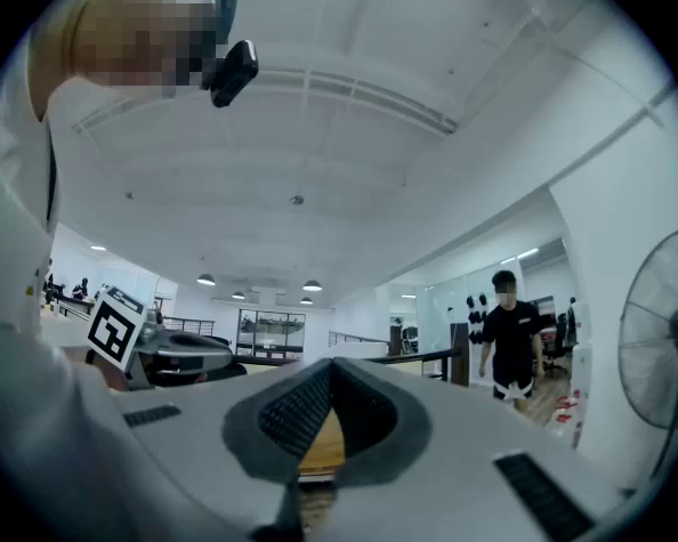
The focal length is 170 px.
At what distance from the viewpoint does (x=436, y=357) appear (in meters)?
1.419

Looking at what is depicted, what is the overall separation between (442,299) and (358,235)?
2.780 meters

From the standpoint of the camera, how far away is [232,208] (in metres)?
3.275

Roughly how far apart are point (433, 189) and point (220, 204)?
3.977 meters

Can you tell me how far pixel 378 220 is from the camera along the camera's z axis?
3.613 m

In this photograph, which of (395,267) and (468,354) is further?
(395,267)

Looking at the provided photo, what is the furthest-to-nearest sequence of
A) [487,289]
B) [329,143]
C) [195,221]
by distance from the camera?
[195,221] → [487,289] → [329,143]

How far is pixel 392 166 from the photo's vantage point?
2.466 m

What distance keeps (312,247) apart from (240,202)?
235.7 centimetres

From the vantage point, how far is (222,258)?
5.227m

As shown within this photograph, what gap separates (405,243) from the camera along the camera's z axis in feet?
8.596

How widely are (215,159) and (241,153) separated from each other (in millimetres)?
515

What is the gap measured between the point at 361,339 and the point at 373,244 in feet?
8.552

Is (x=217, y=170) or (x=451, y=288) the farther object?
(x=451, y=288)

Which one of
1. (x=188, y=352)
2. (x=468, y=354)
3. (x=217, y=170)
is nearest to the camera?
(x=188, y=352)

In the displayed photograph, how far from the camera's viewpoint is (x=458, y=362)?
148.7cm

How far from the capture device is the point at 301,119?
1.741 metres

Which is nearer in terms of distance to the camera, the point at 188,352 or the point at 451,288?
the point at 188,352

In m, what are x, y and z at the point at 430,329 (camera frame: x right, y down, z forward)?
(2.493, 1.575, 4.240)

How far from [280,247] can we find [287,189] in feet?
7.291

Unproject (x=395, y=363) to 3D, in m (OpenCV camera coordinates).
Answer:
(0.454, 0.738, 1.248)

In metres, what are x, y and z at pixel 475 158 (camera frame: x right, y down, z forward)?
(1.411, -1.158, 1.316)

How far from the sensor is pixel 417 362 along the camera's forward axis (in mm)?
1293
